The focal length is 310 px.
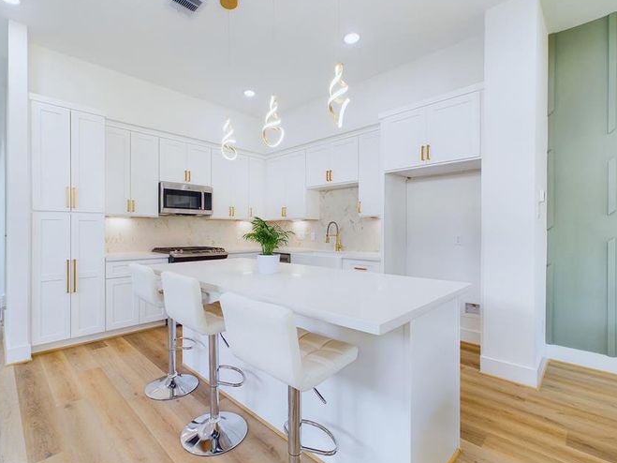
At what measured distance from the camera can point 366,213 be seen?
3.88 metres

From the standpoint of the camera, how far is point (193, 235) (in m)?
4.59

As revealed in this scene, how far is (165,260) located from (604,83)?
15.6ft

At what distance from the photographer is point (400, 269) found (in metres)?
3.83

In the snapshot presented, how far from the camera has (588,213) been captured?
293 centimetres

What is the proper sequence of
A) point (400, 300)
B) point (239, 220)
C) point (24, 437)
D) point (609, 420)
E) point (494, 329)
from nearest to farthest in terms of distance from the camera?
1. point (400, 300)
2. point (24, 437)
3. point (609, 420)
4. point (494, 329)
5. point (239, 220)

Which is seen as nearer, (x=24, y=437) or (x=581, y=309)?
(x=24, y=437)

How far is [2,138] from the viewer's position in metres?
4.70

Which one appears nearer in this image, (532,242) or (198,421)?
(198,421)

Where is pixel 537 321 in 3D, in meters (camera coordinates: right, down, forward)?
(1.83, 0.72, 2.64)

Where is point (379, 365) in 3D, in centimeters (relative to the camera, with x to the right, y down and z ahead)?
(31, 59, 142)

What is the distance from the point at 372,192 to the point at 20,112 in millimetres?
3722

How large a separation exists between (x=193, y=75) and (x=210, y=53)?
591 millimetres

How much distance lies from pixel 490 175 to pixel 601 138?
42.1 inches

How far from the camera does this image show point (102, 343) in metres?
3.25

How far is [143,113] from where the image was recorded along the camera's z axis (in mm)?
3844

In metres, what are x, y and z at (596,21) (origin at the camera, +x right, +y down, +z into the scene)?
(2.52, -1.86, 2.86)

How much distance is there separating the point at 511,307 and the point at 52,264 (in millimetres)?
4216

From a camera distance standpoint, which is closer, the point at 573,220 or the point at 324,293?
the point at 324,293

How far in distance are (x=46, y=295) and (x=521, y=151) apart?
4.48 meters

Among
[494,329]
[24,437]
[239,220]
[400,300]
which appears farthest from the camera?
[239,220]

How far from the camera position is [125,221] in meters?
3.89

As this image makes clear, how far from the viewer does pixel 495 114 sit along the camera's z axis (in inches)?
106
